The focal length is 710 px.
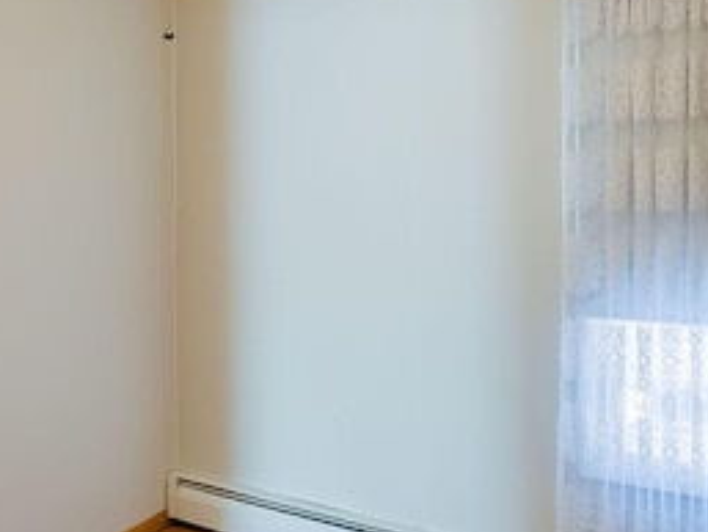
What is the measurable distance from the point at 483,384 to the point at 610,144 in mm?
897

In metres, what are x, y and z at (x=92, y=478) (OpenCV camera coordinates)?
(-0.98, 0.78, 2.82)

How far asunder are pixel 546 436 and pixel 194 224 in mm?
1652

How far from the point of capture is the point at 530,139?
2251 mm

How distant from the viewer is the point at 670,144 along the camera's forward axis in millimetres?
1960

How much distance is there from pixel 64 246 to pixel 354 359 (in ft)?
3.75

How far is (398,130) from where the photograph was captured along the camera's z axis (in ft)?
8.24

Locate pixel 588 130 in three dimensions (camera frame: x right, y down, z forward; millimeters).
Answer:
(713, -414, 2087)

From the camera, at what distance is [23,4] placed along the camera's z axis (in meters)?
2.41

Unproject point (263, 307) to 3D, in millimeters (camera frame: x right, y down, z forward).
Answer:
(-356, 150, 2895)

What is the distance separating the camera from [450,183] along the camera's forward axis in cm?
242

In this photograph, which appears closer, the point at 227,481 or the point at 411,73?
the point at 411,73

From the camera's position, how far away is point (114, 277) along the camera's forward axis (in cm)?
285

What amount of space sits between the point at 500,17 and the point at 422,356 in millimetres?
1192

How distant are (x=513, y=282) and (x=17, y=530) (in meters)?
1.88

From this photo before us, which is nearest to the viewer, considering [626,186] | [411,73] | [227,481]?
[626,186]

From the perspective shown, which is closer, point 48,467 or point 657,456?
point 657,456

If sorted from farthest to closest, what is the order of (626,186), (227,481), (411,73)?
(227,481) > (411,73) > (626,186)

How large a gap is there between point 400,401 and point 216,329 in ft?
2.88

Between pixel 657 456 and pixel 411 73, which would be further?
pixel 411 73

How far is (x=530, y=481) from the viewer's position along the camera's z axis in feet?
7.79

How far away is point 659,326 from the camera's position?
2.02 meters

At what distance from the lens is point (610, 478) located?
2135 millimetres
